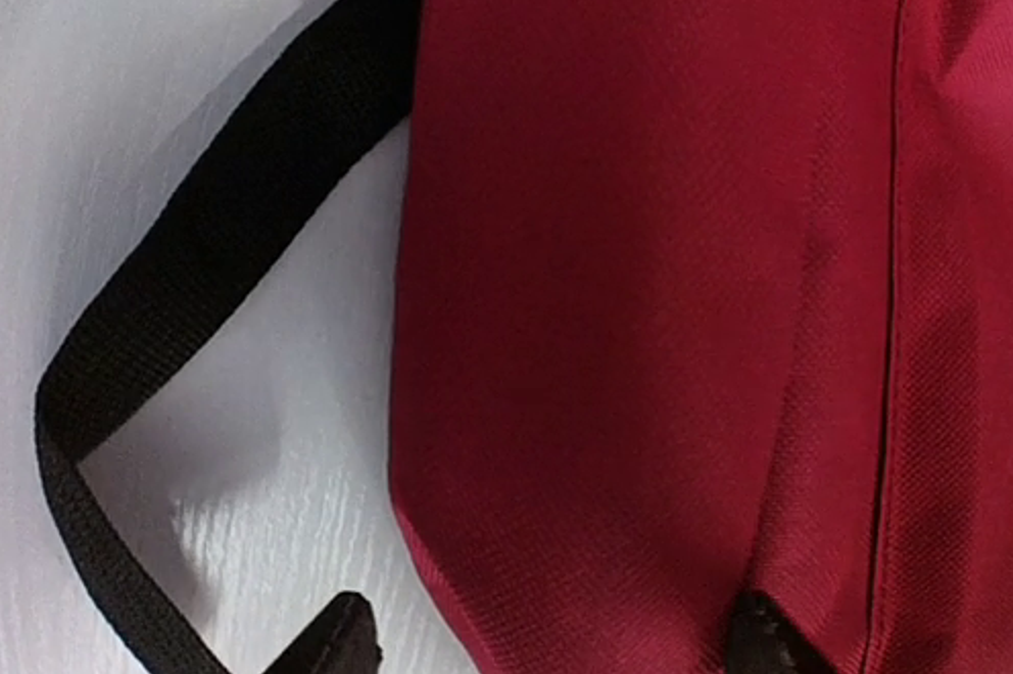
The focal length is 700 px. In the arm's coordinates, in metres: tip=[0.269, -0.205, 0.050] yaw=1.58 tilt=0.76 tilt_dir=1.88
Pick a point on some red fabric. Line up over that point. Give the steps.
Red fabric: at (813, 262)
Spot straight below the gripper: (560, 621)
Offset right in the image: about 0.043 m
Offset up in the image: about 0.049 m
Image right, in the arm's axes = (cos(yaw), sin(yaw)) = (cos(1.58), sin(1.58)) = (-0.009, 1.000)
Image up, in the arm's axes = (-sin(yaw), cos(yaw)) = (-1.000, -0.009)
Move = offset right * image right + offset up * image up = 0.043 * (-0.009, 1.000) + 0.049 * (-1.000, -0.009) = (-0.049, 0.043) m
Target = tip + move = (0.269, -0.205) + (-0.049, 0.043) = (0.220, -0.162) m
Length of the move = sqrt((-0.049)^2 + 0.043^2) = 0.065 m
Already lined up (within 0.02 m)? 0.065 >= 0.02, so no
